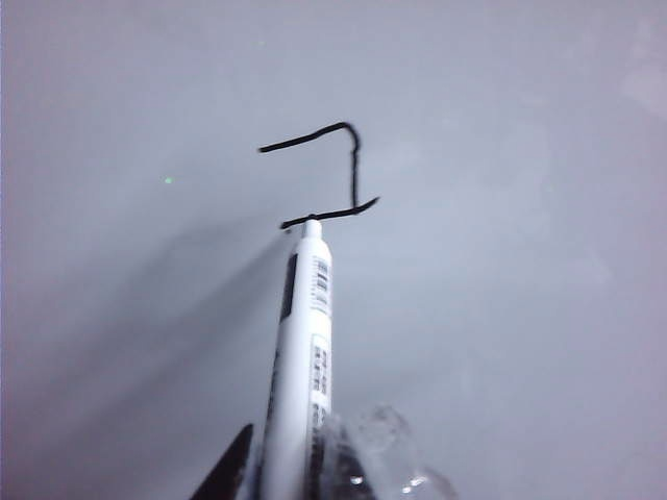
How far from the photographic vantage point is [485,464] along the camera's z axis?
252mm

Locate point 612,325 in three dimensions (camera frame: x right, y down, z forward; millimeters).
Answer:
(114, 32, 199)

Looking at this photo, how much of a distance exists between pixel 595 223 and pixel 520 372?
0.079 metres

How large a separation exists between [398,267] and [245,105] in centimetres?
9.3

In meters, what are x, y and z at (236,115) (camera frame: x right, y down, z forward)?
(-0.041, -0.054, 0.190)

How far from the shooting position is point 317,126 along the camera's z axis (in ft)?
0.610

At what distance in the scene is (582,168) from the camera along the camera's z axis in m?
0.173

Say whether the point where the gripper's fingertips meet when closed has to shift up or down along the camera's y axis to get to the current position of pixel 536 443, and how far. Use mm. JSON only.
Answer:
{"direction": "down", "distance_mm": 60}

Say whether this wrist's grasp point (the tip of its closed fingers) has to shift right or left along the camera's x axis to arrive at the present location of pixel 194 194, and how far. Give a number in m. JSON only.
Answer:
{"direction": "left", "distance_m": 0.056}

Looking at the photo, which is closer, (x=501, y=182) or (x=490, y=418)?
(x=501, y=182)

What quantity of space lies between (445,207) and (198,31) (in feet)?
0.380

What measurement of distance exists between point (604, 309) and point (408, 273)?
3.21 inches

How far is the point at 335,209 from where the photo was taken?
201 millimetres

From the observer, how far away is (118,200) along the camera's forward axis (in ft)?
0.723

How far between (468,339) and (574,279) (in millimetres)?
52

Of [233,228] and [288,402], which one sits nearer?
[288,402]

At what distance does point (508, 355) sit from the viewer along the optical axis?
0.217 meters

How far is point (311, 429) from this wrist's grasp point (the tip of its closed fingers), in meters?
0.010

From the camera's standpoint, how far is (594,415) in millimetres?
223

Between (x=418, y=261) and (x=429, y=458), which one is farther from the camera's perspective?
(x=429, y=458)

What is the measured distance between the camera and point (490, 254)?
196mm

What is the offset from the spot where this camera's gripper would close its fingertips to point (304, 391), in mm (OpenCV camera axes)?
(1, -3, 17)

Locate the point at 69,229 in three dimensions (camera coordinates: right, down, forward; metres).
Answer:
(-0.132, -0.009, 0.233)

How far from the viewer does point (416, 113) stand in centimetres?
17.6

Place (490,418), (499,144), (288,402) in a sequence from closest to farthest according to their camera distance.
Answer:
1. (288,402)
2. (499,144)
3. (490,418)

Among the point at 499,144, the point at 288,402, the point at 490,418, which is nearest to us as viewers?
the point at 288,402

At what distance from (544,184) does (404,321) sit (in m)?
0.085
